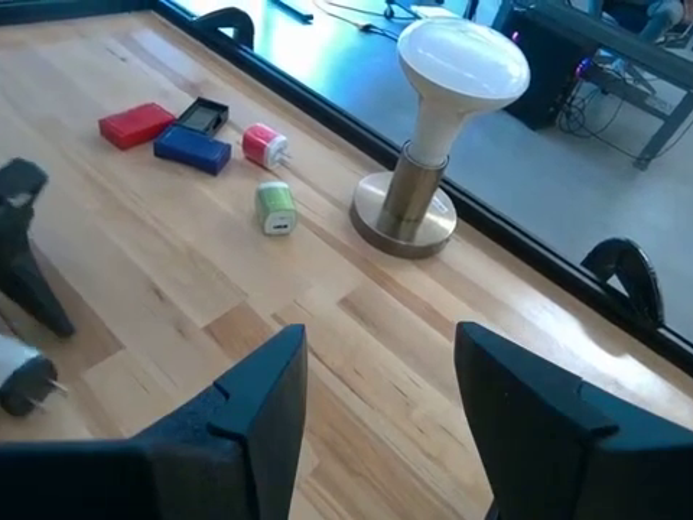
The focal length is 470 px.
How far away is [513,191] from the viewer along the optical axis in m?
2.225

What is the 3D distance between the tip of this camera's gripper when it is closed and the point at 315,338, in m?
0.231

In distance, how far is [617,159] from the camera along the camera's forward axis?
2.751m

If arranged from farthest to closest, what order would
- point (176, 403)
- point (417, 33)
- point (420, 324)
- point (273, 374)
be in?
point (420, 324) → point (417, 33) → point (176, 403) → point (273, 374)

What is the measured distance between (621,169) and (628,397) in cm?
275.5

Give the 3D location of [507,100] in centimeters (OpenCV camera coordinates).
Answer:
(10.7, -10.6, 30.8)

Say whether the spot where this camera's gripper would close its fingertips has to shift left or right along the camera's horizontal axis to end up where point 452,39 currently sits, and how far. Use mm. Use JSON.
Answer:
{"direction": "right", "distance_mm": 62}

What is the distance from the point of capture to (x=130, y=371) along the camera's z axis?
0.286 metres

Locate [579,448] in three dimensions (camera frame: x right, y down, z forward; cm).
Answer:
(3.0, 2.5, 6.1)

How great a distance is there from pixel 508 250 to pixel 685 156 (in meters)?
3.356

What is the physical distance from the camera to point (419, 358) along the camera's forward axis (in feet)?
1.128

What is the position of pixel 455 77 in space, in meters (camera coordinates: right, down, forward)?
(0.071, -0.118, 0.301)

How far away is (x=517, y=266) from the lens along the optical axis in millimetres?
443

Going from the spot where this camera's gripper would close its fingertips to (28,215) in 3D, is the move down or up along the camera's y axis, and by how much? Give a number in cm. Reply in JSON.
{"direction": "up", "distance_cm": 4.5}

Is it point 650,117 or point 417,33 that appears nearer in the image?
point 417,33

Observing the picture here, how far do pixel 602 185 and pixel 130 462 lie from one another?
9.337 feet

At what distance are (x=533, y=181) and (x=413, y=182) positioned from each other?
2156 mm

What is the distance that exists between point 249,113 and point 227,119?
29mm

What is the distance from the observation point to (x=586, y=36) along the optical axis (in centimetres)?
248.6

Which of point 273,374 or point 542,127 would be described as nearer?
point 273,374

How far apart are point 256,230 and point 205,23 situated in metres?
0.371

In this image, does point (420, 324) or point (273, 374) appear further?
point (420, 324)

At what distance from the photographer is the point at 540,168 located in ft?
8.032

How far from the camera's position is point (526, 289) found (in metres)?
0.423

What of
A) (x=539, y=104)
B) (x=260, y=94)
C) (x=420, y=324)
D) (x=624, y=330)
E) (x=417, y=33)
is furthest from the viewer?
(x=539, y=104)

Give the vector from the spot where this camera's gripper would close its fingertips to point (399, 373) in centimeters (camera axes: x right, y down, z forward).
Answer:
(2.7, 6.2, 22.1)

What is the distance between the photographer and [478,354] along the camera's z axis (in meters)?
0.091
